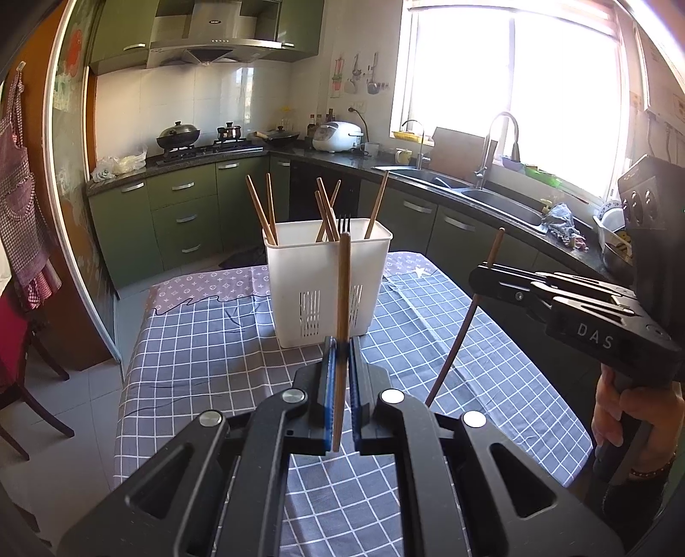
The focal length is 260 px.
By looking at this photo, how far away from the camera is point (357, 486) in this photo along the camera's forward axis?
19.9 cm

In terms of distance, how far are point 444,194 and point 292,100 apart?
185.2 centimetres

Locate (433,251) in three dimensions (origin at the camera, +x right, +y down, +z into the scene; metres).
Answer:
(0.358, -0.112, 0.971)

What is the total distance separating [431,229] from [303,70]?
1.92 meters

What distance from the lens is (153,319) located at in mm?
355

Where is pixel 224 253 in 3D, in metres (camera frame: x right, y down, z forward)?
(-0.856, -0.204, 1.807)

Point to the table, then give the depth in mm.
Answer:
(206, 343), 336 mm

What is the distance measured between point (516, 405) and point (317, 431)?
13.75 inches

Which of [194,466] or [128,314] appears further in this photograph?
[128,314]

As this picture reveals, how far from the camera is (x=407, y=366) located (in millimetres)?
336

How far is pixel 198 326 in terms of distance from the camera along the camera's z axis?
360 mm

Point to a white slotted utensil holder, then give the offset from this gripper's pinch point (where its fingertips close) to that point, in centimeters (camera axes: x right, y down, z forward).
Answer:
(328, 281), offset (-1.3, -3.4, 16.9)

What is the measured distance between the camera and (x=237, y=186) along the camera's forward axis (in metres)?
1.61

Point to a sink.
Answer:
(471, 193)

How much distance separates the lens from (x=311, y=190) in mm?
1429

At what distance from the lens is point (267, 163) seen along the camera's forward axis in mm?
1673

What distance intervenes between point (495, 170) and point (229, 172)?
62.94 inches

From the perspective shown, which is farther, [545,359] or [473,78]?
[473,78]

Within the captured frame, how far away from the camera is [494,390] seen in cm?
29.9

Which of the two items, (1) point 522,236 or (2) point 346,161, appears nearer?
(1) point 522,236
